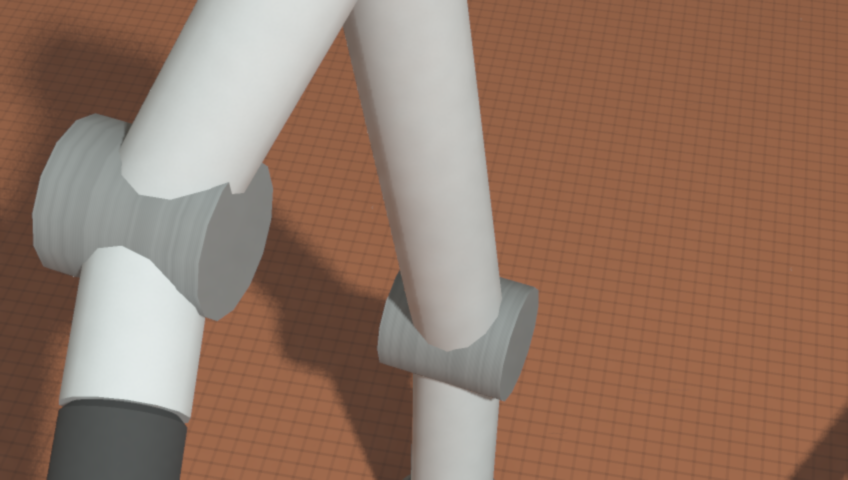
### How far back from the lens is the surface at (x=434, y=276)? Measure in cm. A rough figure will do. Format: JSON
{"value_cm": 68}

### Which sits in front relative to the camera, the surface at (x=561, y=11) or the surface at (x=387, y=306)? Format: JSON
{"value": "surface at (x=387, y=306)"}

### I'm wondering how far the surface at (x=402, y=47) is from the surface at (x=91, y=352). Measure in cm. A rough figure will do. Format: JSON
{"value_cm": 15}

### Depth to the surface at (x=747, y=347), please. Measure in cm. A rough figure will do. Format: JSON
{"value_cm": 103}

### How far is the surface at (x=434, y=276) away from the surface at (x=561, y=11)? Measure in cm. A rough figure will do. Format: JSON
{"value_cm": 65}

